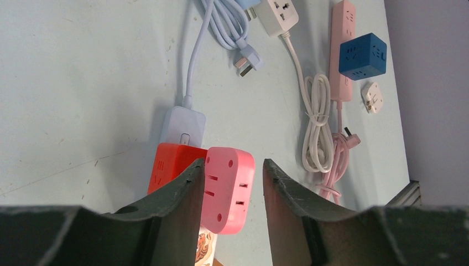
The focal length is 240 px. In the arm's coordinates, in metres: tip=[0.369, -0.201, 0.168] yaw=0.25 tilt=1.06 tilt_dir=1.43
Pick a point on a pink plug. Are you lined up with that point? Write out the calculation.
Pink plug: pixel (230, 165)
Going straight down, the gripper lands at: (159, 157)
Gap right in the image ≈ 0.017 m
Gap up in the image ≈ -0.003 m
Image right, in the arm's axes = (cos(yaw), sin(yaw)) = (cos(0.25), sin(0.25)) = (0.969, 0.247)
Image up, in the arm's axes = (-sin(yaw), cos(yaw)) = (-0.247, 0.969)
Move = gap right · image right + gap up · image up = 0.017 · (0.969, 0.247) + (-0.003) · (-0.247, 0.969) = (0.017, 0.001) m
New position = tip + move = (0.369, -0.201) + (0.017, 0.001) = (0.386, -0.200) m
Distance to move = √(0.017² + 0.001²) = 0.017 m
Lined up (within 0.02 m)? 0.017 < 0.02, so yes
